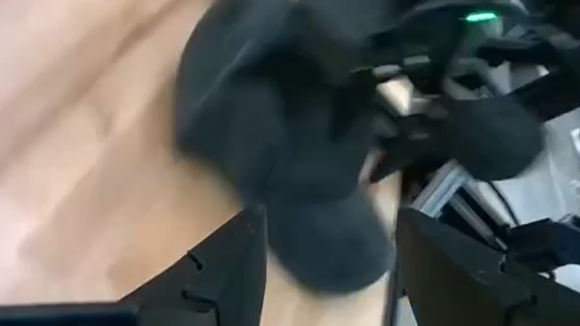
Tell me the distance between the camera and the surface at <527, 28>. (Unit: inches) 8 inches
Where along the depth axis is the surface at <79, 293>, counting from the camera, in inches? 10 inches
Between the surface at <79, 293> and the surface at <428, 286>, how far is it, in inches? 9 inches
